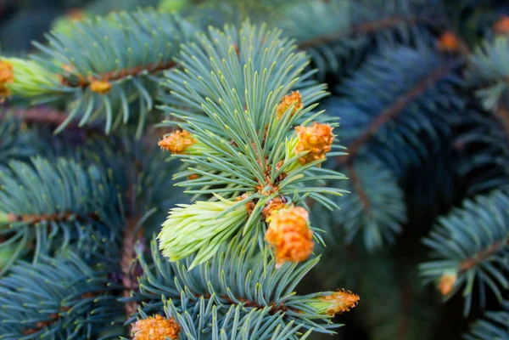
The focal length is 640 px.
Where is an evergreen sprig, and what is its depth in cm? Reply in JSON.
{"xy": [242, 137], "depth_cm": 23.8}
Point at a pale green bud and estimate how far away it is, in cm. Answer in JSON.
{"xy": [200, 229], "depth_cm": 22.7}
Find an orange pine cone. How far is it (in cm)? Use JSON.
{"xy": [290, 235], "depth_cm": 20.4}
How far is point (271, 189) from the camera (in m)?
0.228
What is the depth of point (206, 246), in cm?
23.2
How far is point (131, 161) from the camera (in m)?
0.335
